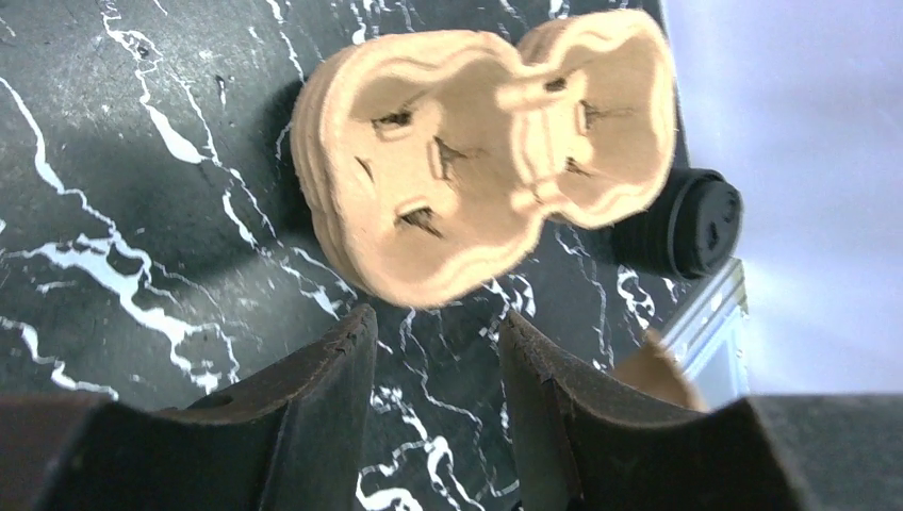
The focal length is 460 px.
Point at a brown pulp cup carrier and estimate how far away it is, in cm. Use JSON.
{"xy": [469, 137], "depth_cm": 22.1}
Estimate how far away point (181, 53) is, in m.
0.184
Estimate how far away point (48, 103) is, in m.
0.164
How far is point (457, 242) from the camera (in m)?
0.211
